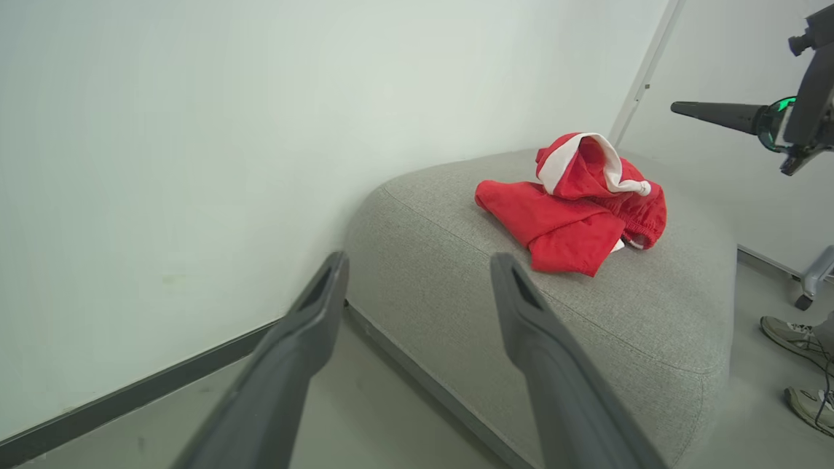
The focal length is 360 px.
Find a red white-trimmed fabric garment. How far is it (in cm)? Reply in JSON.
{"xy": [591, 207], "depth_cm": 43.6}
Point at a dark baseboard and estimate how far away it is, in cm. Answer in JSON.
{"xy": [48, 435], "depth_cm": 42.9}
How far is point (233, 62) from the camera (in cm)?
38.5
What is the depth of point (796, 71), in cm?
113.9
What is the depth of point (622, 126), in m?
1.483
